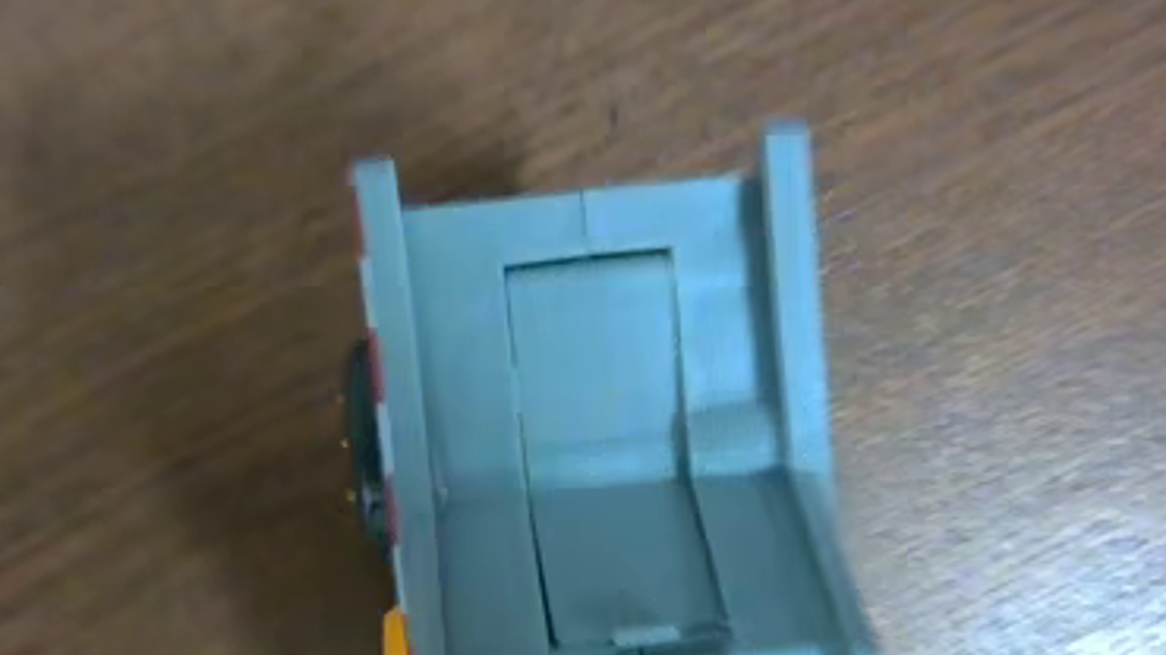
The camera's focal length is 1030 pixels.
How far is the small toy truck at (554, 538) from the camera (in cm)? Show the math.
Actual size ≈ 4.6 cm
Edge pixels: (390, 560), (834, 501)
Apparent size = √((834 − 390)² + (560 − 501)²) = 448 px
Distance = focal length × actual size ÷ apparent size = 1030 × 4.6 ÷ 448 = 10.6 cm
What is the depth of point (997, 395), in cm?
17.5
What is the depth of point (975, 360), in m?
0.17
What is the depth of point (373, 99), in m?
0.17
